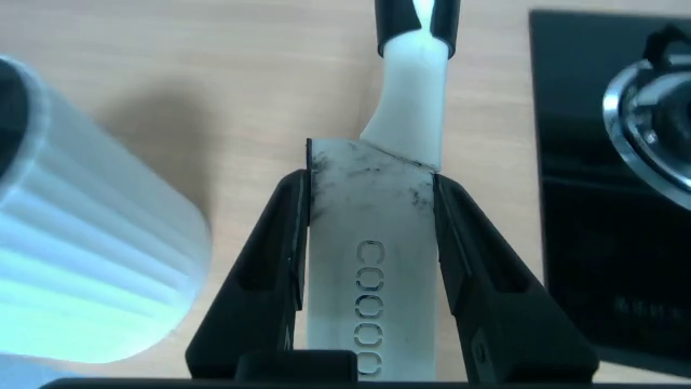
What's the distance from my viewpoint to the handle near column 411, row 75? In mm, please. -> 127 mm
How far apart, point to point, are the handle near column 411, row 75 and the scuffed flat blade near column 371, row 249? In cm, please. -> 6.4 cm
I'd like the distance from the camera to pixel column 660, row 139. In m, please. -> 0.351 m
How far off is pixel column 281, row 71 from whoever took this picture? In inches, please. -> 18.3 in
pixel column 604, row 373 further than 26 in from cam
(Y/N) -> N
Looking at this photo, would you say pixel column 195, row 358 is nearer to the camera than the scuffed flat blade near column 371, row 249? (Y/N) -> Y
